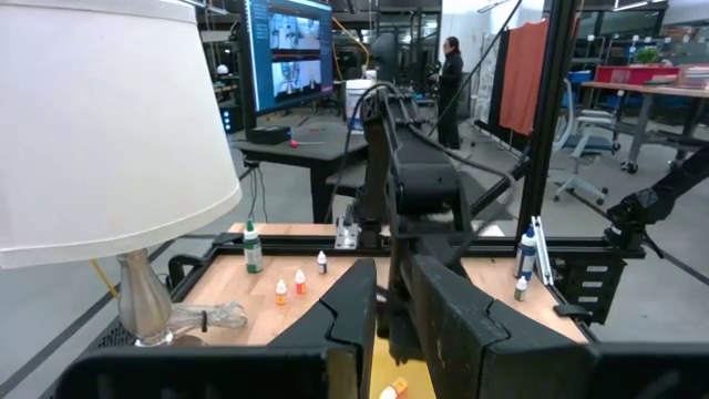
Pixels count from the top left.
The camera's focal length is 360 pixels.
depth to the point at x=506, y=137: 4.72 metres.
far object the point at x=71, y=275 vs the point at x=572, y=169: The point at x=572, y=169.
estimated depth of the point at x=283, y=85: 1.31 metres.
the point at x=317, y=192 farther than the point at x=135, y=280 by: 0.72 metres.
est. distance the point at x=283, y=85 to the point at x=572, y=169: 3.32 metres.
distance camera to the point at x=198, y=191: 0.35 metres.
